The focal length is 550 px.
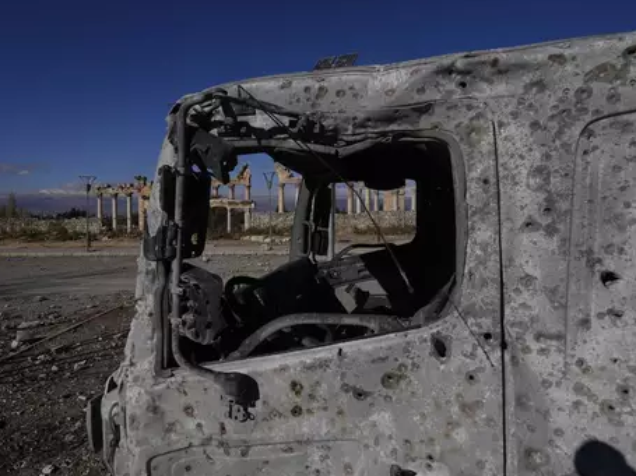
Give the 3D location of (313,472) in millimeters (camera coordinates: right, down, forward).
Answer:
(-18, 869, 2043)

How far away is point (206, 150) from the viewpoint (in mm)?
2146

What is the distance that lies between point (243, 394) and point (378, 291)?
7.34 ft

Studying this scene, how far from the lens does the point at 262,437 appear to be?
206 cm

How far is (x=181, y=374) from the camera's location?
7.04 feet

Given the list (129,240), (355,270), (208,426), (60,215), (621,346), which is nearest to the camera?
(621,346)

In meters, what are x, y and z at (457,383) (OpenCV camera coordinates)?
(0.47, 0.49, 1.89)

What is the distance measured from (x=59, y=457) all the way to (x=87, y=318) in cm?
461

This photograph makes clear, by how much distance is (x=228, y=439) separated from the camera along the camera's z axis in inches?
82.4

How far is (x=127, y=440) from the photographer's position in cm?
219

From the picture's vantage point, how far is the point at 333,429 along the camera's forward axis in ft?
6.58

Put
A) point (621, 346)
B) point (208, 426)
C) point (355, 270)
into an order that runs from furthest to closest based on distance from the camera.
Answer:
point (355, 270)
point (208, 426)
point (621, 346)

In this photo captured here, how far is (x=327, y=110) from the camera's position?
2158mm

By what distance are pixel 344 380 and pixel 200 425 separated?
0.60 meters

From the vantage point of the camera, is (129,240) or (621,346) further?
(129,240)

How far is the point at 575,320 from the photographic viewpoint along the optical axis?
6.03ft

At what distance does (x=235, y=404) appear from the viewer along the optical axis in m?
2.05

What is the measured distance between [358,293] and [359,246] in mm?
414

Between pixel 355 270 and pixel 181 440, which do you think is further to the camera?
pixel 355 270

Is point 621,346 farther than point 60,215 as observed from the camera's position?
No

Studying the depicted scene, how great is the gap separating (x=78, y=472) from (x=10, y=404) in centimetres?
153

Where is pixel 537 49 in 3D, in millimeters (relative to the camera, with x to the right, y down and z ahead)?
(744, -642, 1889)

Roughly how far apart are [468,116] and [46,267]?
17.5 meters
